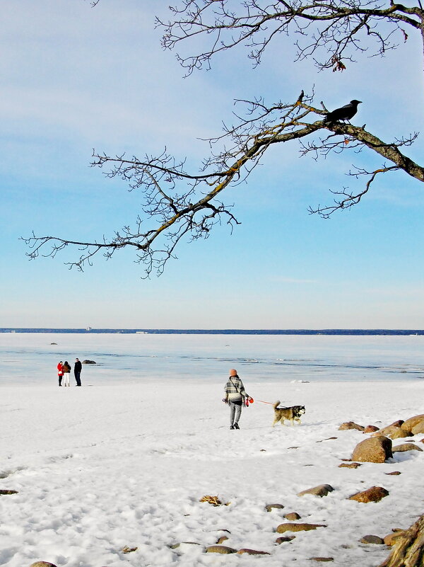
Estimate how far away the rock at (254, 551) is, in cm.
648.8
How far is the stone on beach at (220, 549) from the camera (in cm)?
661.7
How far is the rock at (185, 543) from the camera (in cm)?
688.3
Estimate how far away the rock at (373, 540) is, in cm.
660.2
